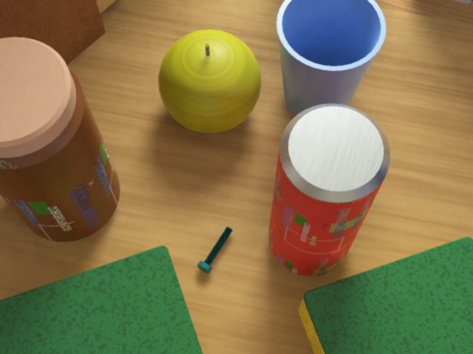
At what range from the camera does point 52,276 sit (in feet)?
1.397

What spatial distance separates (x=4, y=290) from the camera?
0.422 metres

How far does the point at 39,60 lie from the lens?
1.077 ft

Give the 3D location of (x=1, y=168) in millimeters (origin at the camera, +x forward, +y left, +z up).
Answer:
(326, 115, 4)

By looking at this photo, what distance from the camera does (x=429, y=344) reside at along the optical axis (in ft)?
1.208

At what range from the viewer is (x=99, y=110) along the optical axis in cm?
47.6

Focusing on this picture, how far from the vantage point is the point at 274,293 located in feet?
1.381

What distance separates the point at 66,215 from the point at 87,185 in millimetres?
27

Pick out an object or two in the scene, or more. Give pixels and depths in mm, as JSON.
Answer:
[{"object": "can", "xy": [324, 186], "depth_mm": 305}]

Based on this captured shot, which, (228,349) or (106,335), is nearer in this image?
(106,335)

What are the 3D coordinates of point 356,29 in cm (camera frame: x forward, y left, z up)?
(43.6, -7.9, 9.7)

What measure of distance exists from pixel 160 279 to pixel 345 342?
0.366ft

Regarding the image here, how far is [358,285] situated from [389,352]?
4.0 centimetres

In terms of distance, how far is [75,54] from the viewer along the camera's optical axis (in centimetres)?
49.1

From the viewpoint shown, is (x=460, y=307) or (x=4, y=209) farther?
(x=4, y=209)

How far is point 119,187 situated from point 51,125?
0.130 metres

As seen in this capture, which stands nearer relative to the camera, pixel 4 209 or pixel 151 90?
pixel 4 209

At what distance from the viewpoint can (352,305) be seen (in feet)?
1.237
